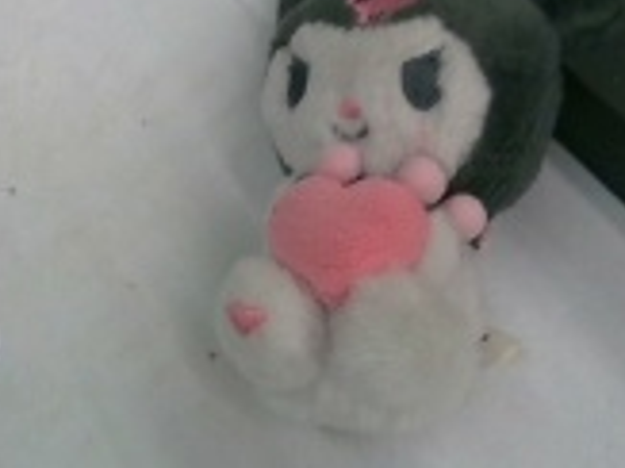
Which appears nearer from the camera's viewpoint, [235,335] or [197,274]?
[235,335]

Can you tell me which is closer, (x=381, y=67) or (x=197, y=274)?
(x=381, y=67)

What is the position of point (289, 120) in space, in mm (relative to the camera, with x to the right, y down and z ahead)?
(-5, -24, 174)

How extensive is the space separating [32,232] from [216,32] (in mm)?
73

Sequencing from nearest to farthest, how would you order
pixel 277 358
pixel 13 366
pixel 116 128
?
1. pixel 277 358
2. pixel 13 366
3. pixel 116 128

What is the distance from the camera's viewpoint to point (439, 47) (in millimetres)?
161

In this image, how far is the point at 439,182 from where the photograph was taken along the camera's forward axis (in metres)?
0.159

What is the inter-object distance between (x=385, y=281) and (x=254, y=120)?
8.4cm

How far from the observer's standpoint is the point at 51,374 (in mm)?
198

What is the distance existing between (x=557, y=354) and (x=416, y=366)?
0.191ft

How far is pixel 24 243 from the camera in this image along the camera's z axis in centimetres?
20.9

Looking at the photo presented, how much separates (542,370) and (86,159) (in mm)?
125

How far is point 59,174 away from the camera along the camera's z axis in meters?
0.215

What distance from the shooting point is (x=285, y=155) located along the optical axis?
177mm

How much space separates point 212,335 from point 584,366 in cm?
8.7

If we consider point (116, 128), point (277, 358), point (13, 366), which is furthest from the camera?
point (116, 128)

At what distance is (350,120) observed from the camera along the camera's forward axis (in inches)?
6.50

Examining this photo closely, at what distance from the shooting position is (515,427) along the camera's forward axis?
0.193 metres

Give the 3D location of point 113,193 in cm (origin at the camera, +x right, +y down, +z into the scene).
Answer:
(-5.1, -1.1, 21.3)

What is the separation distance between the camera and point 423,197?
0.159 meters

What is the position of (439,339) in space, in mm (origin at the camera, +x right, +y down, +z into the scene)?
(23, 19, 154)

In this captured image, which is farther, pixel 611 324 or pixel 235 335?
pixel 611 324

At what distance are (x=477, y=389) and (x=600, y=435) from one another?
2.8 cm
